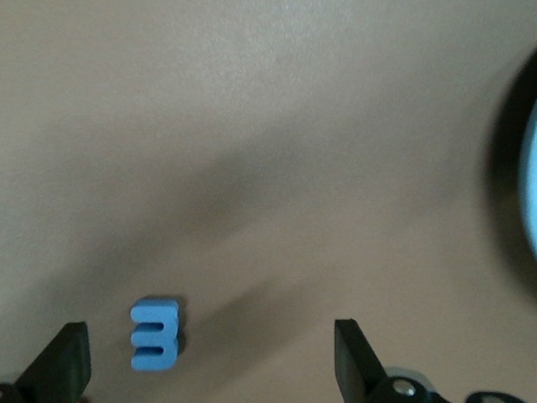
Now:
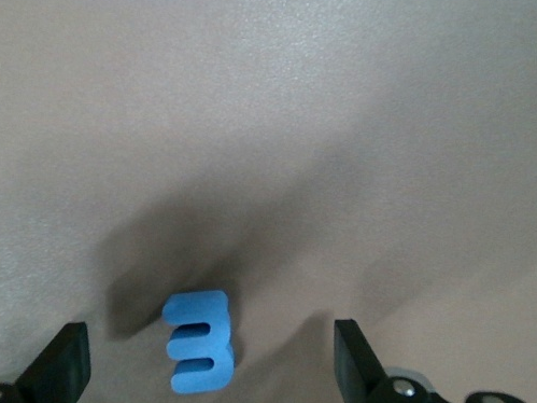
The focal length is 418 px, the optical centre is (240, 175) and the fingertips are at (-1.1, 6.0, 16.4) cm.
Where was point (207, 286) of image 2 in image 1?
[165, 297]
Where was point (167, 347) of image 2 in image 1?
[131, 337]
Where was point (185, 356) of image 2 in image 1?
[143, 344]
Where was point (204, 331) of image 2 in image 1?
[159, 328]
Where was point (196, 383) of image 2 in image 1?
[149, 363]
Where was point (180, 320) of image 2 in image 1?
[142, 319]
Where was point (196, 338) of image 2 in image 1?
[152, 333]
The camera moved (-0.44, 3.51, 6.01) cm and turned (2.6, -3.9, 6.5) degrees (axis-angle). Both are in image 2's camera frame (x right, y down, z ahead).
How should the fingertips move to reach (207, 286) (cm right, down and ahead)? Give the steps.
In image 1: (165, 297)
Lens distortion: small
With the camera's turn undone = (165, 297) rotated by (-2.6, 3.9, -6.5) degrees = (209, 323)
Shift in y = 323 − 286 = 37 px
Pixels from centre = 323 − 175 = 148 px
Depth = (focal length × move down − pixels from centre × move ahead) / shift = (418 × 3.51 − 148 × 6.01) / 37 = (1467.18 − 889.48) / 37 = 577.7 / 37 = 15.6 cm
Right of the camera = (x − centre x) × depth / focal length = (207 − 240) × 15.6 / 418 = -1.2 cm
Down from the camera = (y − centre y) × depth / focal length = (286 − 175) × 15.6 / 418 = 4.1 cm
From the fingertips = (right, down, depth) − fingertips = (-1.2, 4.1, 15.6) − (-1.1, 6.0, 16.4) = (-0.1, -1.9, -0.8) cm
If I closed now, would that point be between the fingertips? no
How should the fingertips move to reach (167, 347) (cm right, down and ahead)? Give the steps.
In image 1: (131, 337)
Lens distortion: small
With the camera's turn undone = (131, 337) rotated by (-2.6, 3.9, -6.5) degrees = (179, 367)
Shift in y = 367 − 347 = 20 px
Pixels from centre = 367 − 175 = 192 px
Depth = (focal length × move down − pixels from centre × move ahead) / shift = (418 × 3.51 − 192 × 6.01) / 20 = (1467.18 − 1153.92) / 20 = 313.26 / 20 = 15.7 cm
Right of the camera = (x − centre x) × depth / focal length = (167 − 240) × 15.7 / 418 = -2.7 cm
Down from the camera = (y − centre y) × depth / focal length = (347 − 175) × 15.7 / 418 = 6.5 cm
From the fingertips = (right, down, depth) − fingertips = (-2.7, 6.5, 15.7) − (-1.1, 6.0, 16.4) = (-1.6, 0.5, -0.7) cm
If I closed now, would that point be between the fingertips? yes
